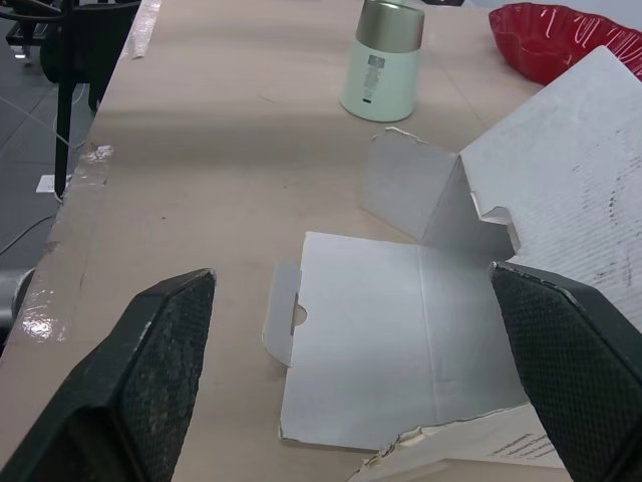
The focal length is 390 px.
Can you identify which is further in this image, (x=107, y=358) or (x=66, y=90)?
(x=66, y=90)

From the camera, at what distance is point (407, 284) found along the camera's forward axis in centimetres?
26.9

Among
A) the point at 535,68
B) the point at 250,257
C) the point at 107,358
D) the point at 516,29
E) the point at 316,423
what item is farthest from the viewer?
the point at 516,29

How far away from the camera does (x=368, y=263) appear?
10.93 inches

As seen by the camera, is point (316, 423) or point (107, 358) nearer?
point (107, 358)

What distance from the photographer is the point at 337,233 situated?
0.966 feet

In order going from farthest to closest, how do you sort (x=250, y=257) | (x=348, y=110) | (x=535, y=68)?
(x=535, y=68), (x=348, y=110), (x=250, y=257)

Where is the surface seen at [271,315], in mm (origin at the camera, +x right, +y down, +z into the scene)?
(-31, 44, 241)

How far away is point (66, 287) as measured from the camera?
0.241 metres

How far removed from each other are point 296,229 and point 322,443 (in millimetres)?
148

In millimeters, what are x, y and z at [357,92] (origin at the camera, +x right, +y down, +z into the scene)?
(36, -152, 395)

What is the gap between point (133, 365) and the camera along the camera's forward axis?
6.1cm

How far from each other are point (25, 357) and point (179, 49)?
391mm

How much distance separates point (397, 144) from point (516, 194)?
9.5 centimetres

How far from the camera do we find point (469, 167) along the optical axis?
220 mm

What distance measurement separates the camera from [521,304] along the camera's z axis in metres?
0.088

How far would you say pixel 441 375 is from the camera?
0.743ft

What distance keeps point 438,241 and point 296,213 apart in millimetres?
110

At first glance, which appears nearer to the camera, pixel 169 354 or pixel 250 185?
pixel 169 354

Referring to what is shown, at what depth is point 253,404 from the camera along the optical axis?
0.205m

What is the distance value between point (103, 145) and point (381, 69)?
0.854ft

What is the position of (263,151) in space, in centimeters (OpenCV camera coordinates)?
(-5.3, -8.3, 35.3)

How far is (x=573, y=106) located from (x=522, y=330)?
145 mm
